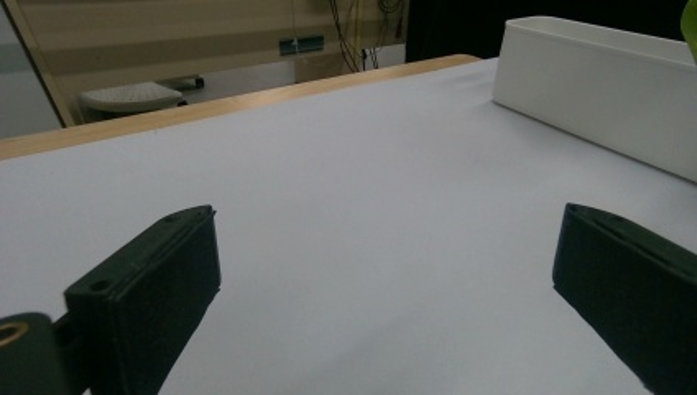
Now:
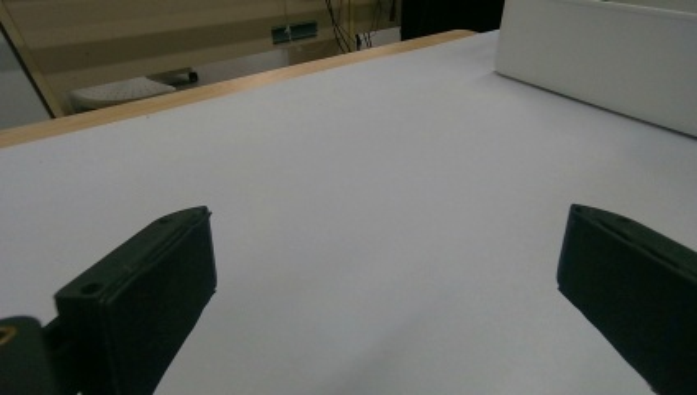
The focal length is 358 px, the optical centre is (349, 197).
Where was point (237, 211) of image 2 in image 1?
[237, 232]
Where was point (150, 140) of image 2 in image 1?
[157, 156]
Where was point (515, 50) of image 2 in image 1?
[512, 82]
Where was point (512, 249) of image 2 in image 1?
[496, 281]
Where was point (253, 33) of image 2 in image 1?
[261, 44]
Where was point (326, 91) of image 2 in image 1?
[328, 113]
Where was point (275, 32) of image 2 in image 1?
[282, 43]
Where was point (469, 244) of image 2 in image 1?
[456, 275]
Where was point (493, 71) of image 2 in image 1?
[491, 100]
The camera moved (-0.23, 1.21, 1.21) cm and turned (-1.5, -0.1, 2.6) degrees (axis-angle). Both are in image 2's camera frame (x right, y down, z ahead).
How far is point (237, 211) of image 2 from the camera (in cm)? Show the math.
Match in image 1: (237, 232)
Lens distortion: small
Corrected for the turn = (237, 232) rotated by (1.5, 0.1, -2.6) degrees = (239, 228)
Shift in y = 228 - 211 = 17 px
Pixels from centre = 228 - 197 = 31 px
Depth = (focal length * move down - pixels from centre * move ahead) / shift = (358 * 1.21 - 31 * 1.21) / 17 = (433.18 - 37.51) / 17 = 395.67 / 17 = 23.3 cm
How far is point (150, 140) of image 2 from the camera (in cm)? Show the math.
Match in image 1: (157, 156)
Lens distortion: small
Corrected for the turn = (157, 156) rotated by (1.5, 0.1, -2.6) degrees = (155, 155)
Shift in y = 155 - 140 = 15 px
Pixels from centre = 155 - 197 = -42 px
Depth = (focal length * move down - pixels from centre * move ahead) / shift = (358 * 1.21 - (-42) * 1.21) / 15 = (433.18 - (-50.82)) / 15 = 484 / 15 = 32.3 cm
